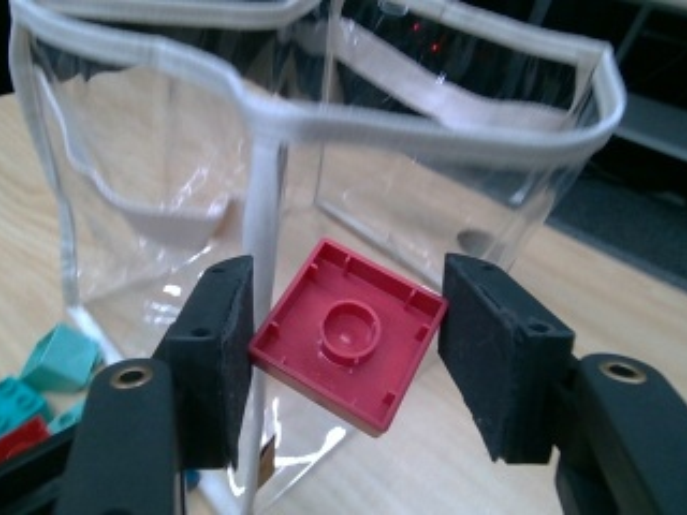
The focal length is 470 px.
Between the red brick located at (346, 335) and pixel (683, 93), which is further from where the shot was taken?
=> pixel (683, 93)
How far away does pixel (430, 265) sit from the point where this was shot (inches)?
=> 16.4 inches
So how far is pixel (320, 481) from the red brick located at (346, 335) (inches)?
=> 8.1 inches
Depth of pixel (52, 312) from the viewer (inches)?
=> 12.5 inches
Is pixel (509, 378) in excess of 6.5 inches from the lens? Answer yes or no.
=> no
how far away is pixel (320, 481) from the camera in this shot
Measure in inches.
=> 10.4 inches
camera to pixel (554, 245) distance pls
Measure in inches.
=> 18.6 inches
